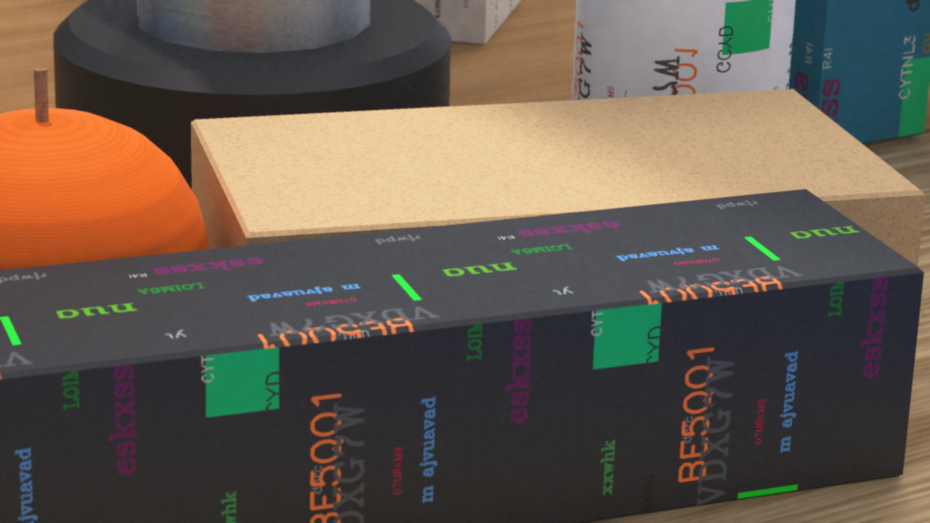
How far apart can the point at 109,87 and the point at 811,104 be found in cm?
16.4

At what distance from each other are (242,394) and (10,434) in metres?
0.04

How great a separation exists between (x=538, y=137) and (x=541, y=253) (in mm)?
75

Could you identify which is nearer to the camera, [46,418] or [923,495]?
[46,418]

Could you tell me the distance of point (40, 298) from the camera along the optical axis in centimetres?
41.3

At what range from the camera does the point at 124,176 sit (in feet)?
1.47

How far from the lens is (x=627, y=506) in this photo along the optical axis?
0.43 metres

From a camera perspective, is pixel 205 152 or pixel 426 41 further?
pixel 426 41

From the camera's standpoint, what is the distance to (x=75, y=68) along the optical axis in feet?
1.89

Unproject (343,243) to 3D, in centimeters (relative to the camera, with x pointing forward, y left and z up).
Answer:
(44.2, 2.2, 0.3)

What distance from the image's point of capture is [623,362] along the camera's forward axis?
0.42 metres

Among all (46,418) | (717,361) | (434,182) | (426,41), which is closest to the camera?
(46,418)

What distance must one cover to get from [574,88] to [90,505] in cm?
23.0

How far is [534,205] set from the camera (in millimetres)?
471

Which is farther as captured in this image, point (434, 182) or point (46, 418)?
point (434, 182)

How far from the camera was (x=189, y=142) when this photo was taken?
1.850ft

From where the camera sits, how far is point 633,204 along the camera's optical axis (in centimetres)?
47.4

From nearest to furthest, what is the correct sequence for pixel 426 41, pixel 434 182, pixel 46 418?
pixel 46 418 → pixel 434 182 → pixel 426 41

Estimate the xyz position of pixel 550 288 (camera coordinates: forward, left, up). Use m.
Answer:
(0.424, -0.015, -0.005)

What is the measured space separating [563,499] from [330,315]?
0.06 meters

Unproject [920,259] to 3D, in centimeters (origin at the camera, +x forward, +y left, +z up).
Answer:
(56.1, -10.6, 0.0)

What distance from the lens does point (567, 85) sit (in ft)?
2.22

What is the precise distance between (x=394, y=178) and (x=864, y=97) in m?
0.19
